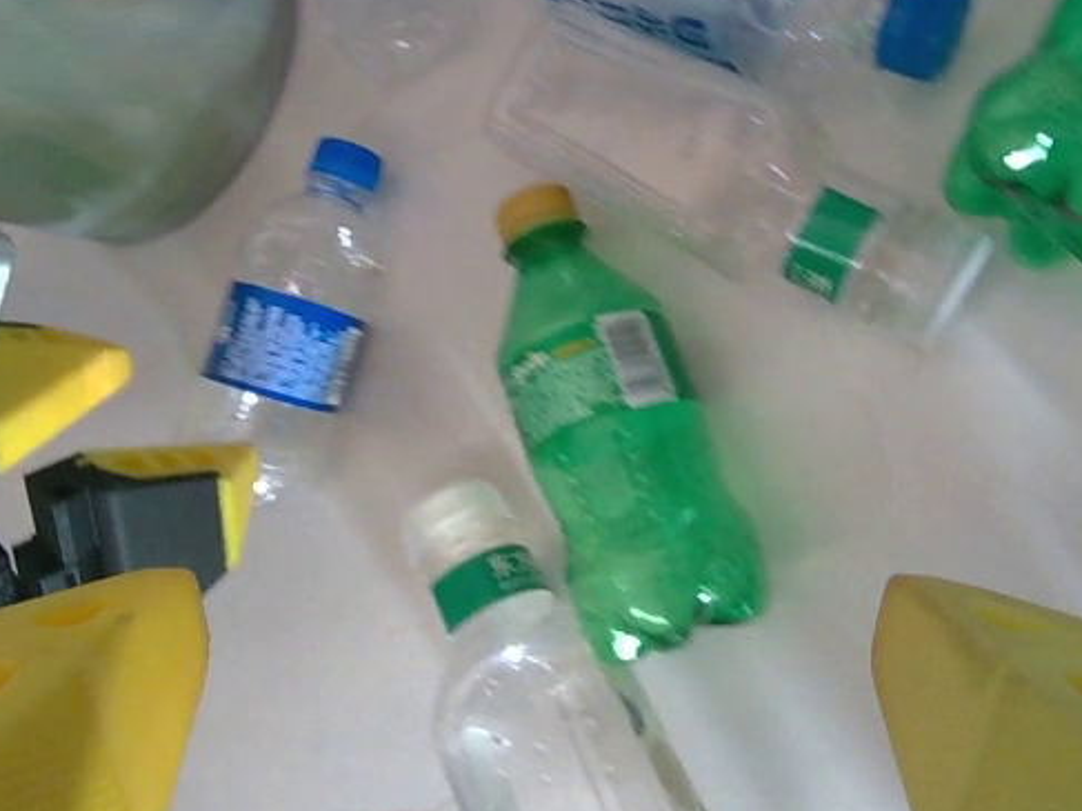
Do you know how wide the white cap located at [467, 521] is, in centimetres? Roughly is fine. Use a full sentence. Edge to edge, the white cap located at [467, 521] spans 4 centimetres.
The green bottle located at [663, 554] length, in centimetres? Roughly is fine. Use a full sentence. A ruler laid along the green bottle located at [663, 554] would read about 16 centimetres.
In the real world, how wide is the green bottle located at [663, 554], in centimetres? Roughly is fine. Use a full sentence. Side to side, the width of the green bottle located at [663, 554] is about 6 centimetres.
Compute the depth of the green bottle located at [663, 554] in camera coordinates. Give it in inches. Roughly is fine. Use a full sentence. The green bottle located at [663, 554] lies at roughly 10 inches from the camera.
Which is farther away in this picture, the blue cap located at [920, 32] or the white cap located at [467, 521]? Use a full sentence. Depth comparison of the blue cap located at [920, 32] and the white cap located at [467, 521]: the farther is the white cap.
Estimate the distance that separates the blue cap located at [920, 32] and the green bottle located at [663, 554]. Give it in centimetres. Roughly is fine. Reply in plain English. Straight-line distance, the blue cap located at [920, 32] to the green bottle located at [663, 554]: 17 centimetres.
